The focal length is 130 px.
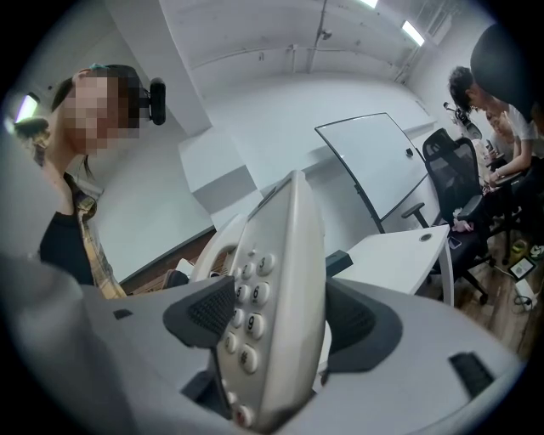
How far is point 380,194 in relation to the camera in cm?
77.1

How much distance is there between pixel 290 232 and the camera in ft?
0.294

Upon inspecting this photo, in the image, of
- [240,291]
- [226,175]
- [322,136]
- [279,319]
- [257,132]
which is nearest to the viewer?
[279,319]

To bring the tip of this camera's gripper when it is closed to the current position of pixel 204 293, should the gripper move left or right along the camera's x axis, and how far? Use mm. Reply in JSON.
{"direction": "left", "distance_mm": 29}

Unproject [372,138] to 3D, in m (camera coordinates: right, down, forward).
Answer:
(0.868, -0.663, 0.852)

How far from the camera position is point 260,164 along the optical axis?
3.085 ft

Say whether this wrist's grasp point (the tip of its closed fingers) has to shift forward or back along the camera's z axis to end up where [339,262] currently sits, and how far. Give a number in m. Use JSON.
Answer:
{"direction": "forward", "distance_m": 0.512}

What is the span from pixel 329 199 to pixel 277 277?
1.115 meters

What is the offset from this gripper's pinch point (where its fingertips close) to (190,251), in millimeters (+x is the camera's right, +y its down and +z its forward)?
(-678, 248, 846)

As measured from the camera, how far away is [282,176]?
926mm

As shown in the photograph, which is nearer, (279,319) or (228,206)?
(279,319)

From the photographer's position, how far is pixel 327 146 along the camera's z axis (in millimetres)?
978

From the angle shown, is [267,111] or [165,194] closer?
[165,194]

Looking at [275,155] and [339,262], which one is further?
[275,155]

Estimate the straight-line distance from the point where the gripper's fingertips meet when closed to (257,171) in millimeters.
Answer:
914

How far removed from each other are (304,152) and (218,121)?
86.8 centimetres

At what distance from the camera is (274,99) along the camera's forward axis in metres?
1.080

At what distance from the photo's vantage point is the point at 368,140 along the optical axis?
2.779 feet

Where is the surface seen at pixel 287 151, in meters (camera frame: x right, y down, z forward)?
(0.120, -0.510, 0.967)

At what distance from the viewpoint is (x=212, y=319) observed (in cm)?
6.0

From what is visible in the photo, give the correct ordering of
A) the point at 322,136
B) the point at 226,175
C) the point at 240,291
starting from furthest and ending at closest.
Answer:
the point at 322,136
the point at 226,175
the point at 240,291

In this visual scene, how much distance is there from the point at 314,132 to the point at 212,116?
998 millimetres

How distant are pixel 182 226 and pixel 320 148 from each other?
1.281m

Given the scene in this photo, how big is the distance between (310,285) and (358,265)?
2.249 feet

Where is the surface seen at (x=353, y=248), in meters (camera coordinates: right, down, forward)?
(0.563, 0.234, 0.801)

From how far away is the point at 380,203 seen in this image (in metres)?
0.760

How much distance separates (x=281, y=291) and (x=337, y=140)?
43.24 inches
